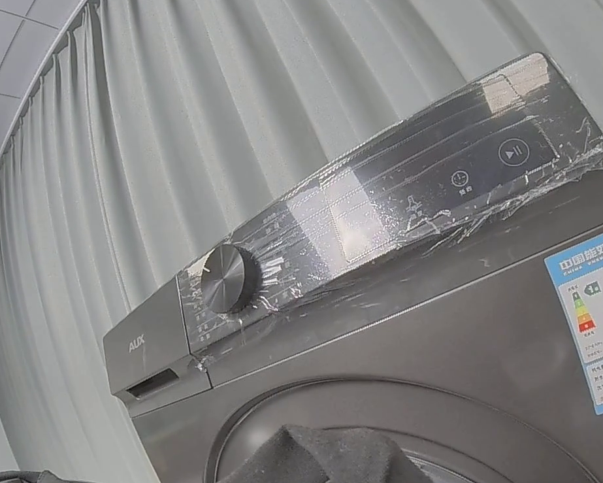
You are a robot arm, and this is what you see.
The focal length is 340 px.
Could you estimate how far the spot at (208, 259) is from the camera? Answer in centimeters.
30.9
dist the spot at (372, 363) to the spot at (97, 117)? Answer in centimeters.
168.8
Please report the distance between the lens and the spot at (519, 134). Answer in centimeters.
18.2
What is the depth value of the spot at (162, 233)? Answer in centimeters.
114.6
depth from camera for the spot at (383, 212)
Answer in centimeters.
22.7
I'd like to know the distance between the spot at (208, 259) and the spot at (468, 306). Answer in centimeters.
22.3
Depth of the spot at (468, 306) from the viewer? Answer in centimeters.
19.8
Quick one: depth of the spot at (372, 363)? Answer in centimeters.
23.2
